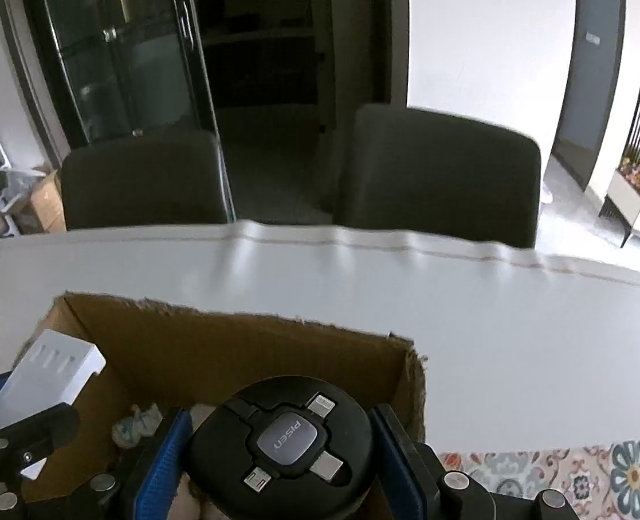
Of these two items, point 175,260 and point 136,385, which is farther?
point 175,260

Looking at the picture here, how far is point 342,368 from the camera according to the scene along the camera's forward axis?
0.19 meters

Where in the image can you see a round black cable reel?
[281,466]

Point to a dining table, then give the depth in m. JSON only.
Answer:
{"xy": [529, 361], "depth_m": 0.327}

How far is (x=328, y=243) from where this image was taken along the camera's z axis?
46.5 centimetres

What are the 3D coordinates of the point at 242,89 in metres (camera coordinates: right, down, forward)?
(-0.608, -1.496, 2.743)

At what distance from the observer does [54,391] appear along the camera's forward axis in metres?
0.12

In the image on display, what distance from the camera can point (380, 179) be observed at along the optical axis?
2.034ft

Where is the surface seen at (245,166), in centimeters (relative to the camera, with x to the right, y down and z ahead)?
(-43.9, -58.0, 208.4)

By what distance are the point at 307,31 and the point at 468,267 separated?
9.008ft

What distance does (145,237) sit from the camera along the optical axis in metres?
0.49

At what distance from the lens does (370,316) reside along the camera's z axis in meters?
0.38

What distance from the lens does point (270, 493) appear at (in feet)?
0.25

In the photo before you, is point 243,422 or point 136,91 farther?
point 136,91

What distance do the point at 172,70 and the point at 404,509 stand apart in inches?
59.29

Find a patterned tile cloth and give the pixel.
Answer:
[617, 493]

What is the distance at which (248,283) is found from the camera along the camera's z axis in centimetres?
41.3

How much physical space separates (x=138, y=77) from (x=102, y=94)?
21.0 cm

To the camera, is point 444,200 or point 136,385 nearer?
point 136,385

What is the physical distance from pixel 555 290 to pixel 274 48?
282.2 cm
